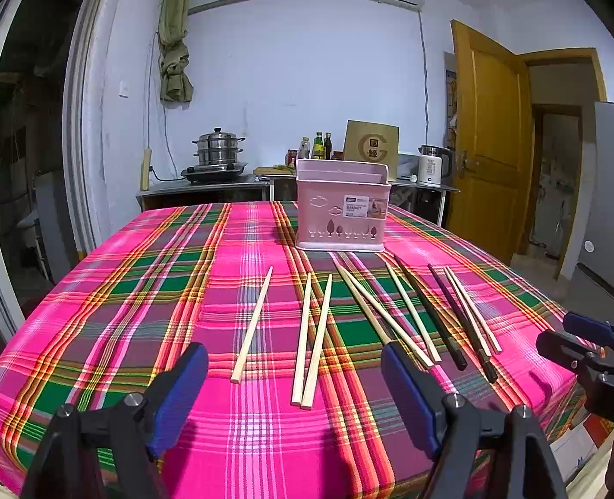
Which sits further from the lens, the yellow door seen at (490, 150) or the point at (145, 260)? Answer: The yellow door seen at (490, 150).
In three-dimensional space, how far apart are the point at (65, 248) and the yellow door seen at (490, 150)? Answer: 2.83 metres.
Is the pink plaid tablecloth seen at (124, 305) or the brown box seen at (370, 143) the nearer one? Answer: The pink plaid tablecloth.
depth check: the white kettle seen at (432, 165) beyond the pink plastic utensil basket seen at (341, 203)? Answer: Yes.
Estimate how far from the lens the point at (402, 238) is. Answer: 0.49 metres.
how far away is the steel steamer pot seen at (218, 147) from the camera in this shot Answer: 1.33 metres.
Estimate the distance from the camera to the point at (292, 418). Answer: 0.14 metres.
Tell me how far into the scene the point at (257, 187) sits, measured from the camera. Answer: 1.28 metres.
